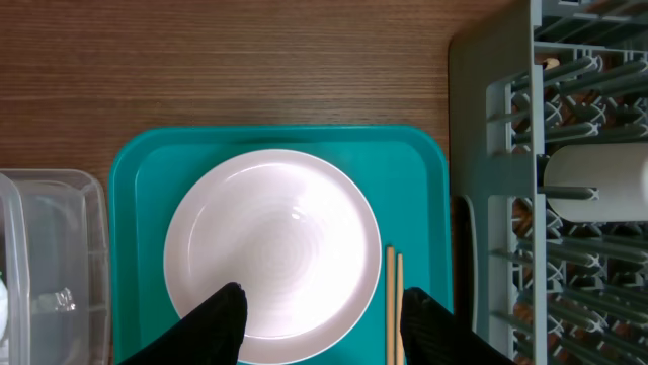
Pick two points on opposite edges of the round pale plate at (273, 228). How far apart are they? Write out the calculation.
Actual size ~ 18.4 cm
Edge pixels: (189, 191), (360, 317)
Apparent size = sqrt((360 - 189)**2 + (317 - 191)**2) = 212 px
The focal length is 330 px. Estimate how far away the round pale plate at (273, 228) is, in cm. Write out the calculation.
Depth = focal length * actual size / apparent size = 330 * 18.4 / 212 = 28.6 cm
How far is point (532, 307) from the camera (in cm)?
24.2
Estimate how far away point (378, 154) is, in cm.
32.0
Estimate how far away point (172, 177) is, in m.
0.29
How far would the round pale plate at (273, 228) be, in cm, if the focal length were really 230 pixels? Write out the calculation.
Depth = focal length * actual size / apparent size = 230 * 18.4 / 212 = 20.0 cm
